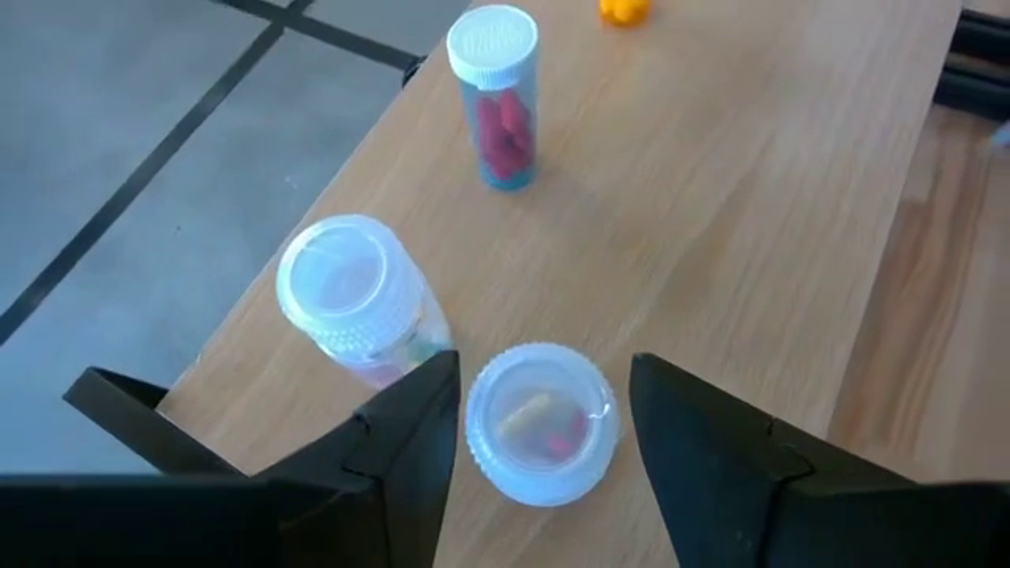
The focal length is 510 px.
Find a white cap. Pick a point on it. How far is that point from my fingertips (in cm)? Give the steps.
Where the fingertips would meet: pixel (555, 377), depth ≈ 11.0 cm
White cap: pixel (493, 33), depth ≈ 14.2 cm
Ahead = object depth − fingertip depth = 14.2 − 11.0 = 3.2 cm
Right of the fingertips ≈ -1.4 cm
Down from the fingertips ≈ -9.0 cm
Straight-line distance = √(ahead² + right² + down²) = √(3.2² + (-1.4)² + (-9.0)²) = 9.7 cm
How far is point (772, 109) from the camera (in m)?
0.195
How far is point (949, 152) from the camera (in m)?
0.344
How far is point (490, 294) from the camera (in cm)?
17.7
